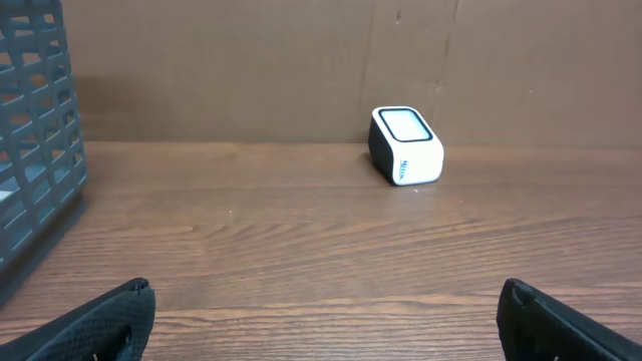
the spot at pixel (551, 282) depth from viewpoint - 34.5cm
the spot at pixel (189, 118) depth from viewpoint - 59.6cm
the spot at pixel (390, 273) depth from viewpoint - 34.3cm
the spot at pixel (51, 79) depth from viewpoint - 30.5cm
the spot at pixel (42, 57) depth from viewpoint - 29.0cm
